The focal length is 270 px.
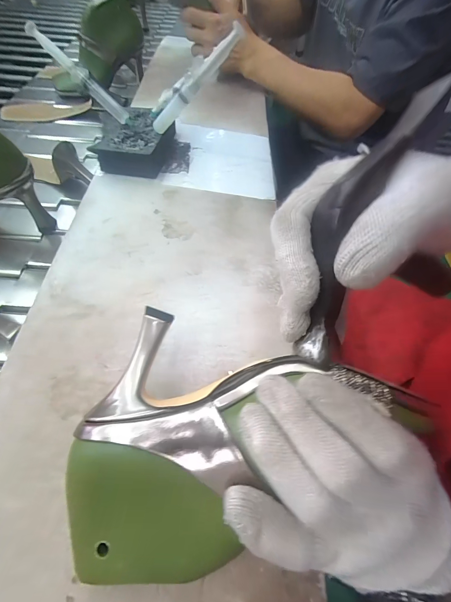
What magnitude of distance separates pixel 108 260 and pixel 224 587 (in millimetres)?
279

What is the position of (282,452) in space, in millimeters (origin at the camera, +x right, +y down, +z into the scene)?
(29, 76, 135)

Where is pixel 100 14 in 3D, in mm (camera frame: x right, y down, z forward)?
(-245, -561, 524)

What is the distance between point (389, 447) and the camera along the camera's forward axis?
4.97 inches

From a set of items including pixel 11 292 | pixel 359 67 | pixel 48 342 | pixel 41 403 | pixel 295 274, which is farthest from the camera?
pixel 359 67

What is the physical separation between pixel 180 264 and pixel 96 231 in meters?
0.111

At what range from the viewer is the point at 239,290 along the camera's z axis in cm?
28.0

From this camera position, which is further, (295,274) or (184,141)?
(184,141)

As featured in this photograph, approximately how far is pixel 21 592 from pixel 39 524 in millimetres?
30

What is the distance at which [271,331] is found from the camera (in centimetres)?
25.6

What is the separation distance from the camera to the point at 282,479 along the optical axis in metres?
0.132

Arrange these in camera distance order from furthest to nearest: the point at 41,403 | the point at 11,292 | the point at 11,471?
the point at 11,292 > the point at 41,403 > the point at 11,471

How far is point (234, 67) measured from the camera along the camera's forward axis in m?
0.529

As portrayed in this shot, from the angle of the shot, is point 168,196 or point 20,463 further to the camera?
point 168,196

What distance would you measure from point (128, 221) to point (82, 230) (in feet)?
0.173

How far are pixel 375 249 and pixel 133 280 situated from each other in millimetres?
224

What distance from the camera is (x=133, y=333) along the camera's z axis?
0.244 metres

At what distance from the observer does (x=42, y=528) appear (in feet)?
0.555

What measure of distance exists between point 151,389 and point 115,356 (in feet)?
0.146

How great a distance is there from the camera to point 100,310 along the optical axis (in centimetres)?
25.4

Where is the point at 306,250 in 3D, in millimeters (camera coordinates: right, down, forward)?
(45, -28, 149)

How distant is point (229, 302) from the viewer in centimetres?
27.1

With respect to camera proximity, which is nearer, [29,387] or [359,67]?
[29,387]
